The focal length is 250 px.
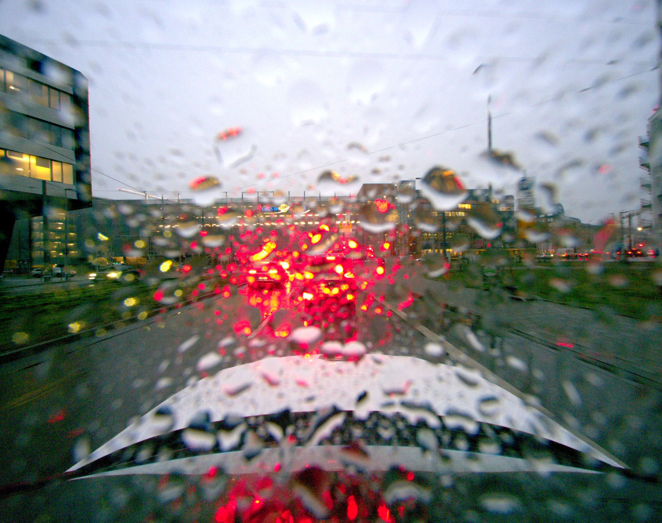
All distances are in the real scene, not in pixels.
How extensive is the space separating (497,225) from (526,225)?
2.53 ft

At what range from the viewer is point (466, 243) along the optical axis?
8.49 metres

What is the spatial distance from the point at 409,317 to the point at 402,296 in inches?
155

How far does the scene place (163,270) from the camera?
2256 inches

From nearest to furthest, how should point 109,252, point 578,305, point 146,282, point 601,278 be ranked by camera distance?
point 578,305, point 601,278, point 146,282, point 109,252

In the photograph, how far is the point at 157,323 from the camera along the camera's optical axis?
20.5 ft

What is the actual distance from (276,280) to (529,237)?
461 inches

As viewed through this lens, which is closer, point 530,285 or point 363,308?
point 363,308

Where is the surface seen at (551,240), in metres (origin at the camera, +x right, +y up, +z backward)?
(6.47, 0.59, -7.45)

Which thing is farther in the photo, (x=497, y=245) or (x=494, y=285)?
(x=494, y=285)

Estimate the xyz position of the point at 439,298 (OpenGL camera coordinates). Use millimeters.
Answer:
(3723, -1365, -8851)

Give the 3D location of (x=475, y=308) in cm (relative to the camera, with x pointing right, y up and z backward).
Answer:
(399, -136, -707)

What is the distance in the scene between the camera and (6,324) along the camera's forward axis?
5.95m

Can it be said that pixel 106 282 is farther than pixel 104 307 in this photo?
Yes

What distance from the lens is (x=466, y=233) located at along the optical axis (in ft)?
27.8

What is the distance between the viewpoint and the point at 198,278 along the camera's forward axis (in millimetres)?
21777

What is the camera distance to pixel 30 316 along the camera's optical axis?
699 cm

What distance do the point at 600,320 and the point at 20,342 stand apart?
1151cm

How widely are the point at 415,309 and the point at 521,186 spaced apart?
497cm

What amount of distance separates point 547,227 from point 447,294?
147 inches

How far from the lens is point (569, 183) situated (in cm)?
715

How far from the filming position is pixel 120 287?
625 inches

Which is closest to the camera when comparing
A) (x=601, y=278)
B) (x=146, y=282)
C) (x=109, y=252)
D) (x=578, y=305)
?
(x=578, y=305)
